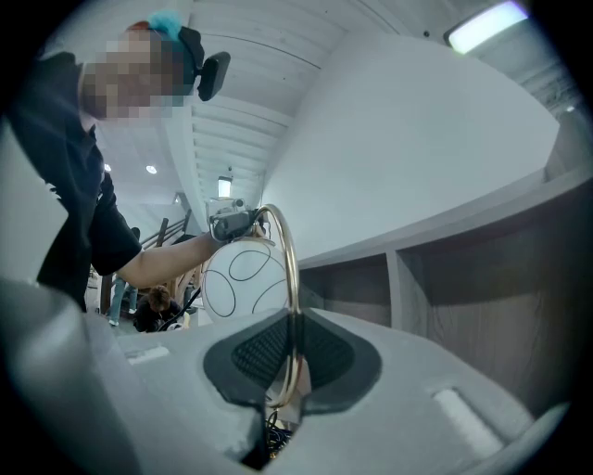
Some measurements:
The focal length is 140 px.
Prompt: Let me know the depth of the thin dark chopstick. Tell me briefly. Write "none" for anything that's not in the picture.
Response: none

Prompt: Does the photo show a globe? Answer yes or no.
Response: Yes.

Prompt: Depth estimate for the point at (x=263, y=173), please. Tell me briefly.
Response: In this image, the depth of the point at (x=263, y=173) is roughly 219.2cm.

